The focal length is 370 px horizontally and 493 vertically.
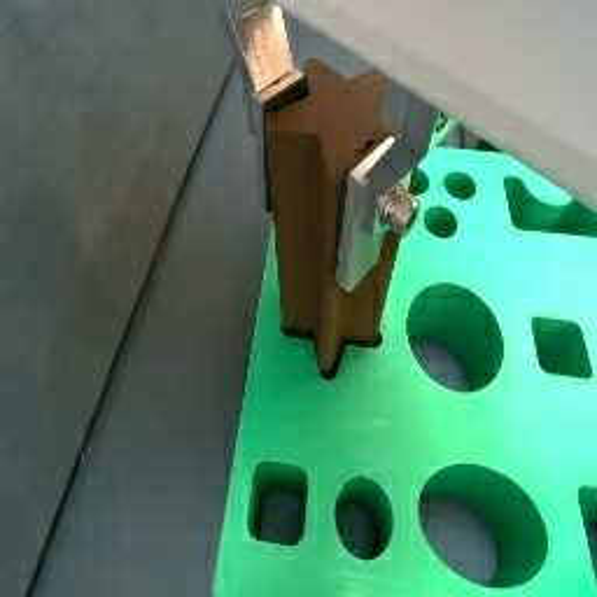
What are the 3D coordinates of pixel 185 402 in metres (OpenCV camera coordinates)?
(-0.070, 0.050, 0.240)

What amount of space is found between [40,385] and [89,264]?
2.66 inches

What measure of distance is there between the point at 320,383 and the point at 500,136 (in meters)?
0.137

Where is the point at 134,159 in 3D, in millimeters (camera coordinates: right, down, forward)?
(-126, -85, 292)

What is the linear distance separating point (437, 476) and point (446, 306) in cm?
8.2

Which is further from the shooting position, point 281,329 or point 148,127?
point 148,127

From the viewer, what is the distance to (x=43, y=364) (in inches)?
8.52

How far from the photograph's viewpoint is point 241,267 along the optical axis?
0.287 meters

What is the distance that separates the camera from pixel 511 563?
17.9 cm

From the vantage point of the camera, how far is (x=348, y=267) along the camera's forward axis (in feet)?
0.425

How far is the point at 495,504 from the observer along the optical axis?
18.4 centimetres

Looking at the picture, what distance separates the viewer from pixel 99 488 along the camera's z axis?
0.717ft

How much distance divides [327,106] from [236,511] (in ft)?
0.437

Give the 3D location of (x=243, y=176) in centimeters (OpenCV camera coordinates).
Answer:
(-4.3, -8.5, 33.1)

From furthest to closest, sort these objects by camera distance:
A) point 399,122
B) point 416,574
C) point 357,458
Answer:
point 357,458, point 416,574, point 399,122

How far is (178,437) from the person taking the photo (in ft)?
0.757

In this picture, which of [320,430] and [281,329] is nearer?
[320,430]

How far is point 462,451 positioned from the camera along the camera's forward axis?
172 millimetres

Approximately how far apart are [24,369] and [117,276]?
0.075 meters

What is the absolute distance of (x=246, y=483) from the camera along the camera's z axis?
169 mm

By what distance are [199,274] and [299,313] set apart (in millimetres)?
130

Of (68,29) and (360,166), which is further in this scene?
(68,29)

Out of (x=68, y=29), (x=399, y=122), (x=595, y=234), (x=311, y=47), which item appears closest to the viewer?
(x=399, y=122)
